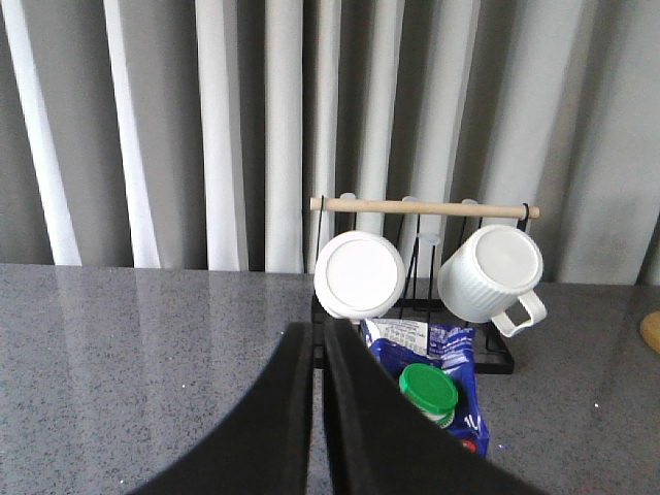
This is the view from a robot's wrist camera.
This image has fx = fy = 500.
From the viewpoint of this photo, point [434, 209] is 53.9 cm away.
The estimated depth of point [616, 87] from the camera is 63.4 cm.
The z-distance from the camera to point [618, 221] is 70.3 cm.
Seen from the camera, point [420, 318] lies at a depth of 64.4 cm.
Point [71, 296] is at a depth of 66.3 cm.
